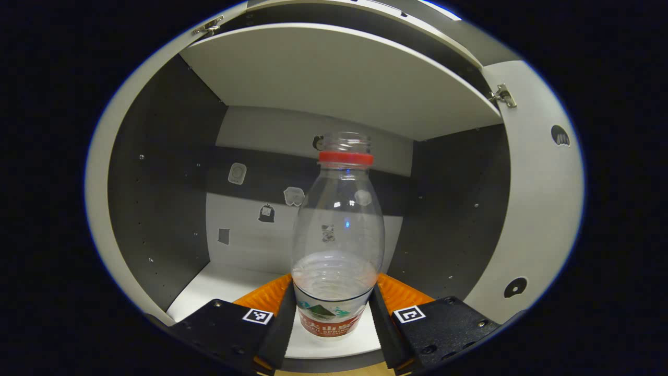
- From where this photo was taken, how far away is the point at x=398, y=222? Write numbers in words.
- Forty-one centimetres
- Tell which is farther away: the point at x=225, y=213 or the point at x=416, y=81.
- The point at x=225, y=213
- Please compare the point at x=367, y=245 and the point at x=242, y=132 and say which is nearer to the camera.
- The point at x=367, y=245
- Distance from camera: which is greater, the point at x=414, y=152 or the point at x=233, y=212?
- The point at x=414, y=152
